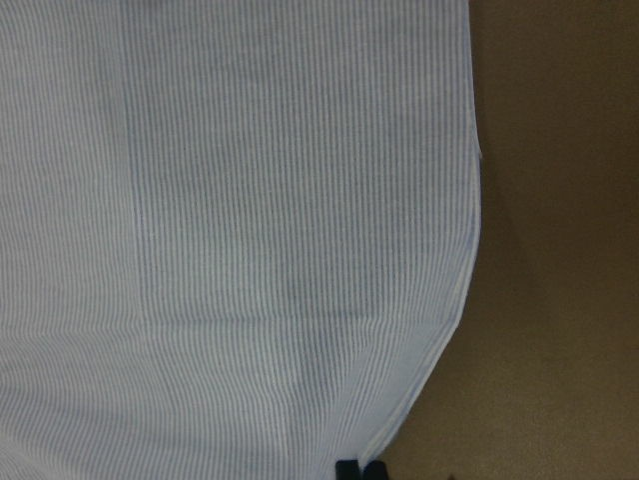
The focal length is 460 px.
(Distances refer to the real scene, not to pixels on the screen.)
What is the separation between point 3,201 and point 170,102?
9.8 centimetres

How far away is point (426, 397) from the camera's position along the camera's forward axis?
0.213 metres

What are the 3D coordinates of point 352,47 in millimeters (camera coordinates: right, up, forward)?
(14, 81, 195)

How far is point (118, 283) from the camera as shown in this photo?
221 mm

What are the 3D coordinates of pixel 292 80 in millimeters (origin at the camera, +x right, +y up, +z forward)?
(-12, 68, 199)

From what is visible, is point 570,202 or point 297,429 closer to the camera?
point 570,202

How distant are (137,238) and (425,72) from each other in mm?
149

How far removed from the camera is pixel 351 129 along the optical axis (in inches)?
7.81

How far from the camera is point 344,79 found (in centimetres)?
19.6

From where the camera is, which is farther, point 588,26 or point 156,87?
point 156,87

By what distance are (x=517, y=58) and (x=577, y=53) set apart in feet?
0.076

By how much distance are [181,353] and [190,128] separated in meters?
0.105

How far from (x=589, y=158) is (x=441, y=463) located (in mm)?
151

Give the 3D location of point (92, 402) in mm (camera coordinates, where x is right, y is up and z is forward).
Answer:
(-115, -83, 233)

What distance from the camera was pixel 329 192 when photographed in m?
0.203

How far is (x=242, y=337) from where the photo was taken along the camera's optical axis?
0.215 metres

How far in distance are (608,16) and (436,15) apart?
6.7 cm

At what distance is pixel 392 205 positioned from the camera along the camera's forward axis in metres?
0.200

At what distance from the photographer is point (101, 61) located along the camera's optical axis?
0.209 meters

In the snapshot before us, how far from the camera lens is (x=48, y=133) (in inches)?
8.50

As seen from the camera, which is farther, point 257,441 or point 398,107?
point 257,441
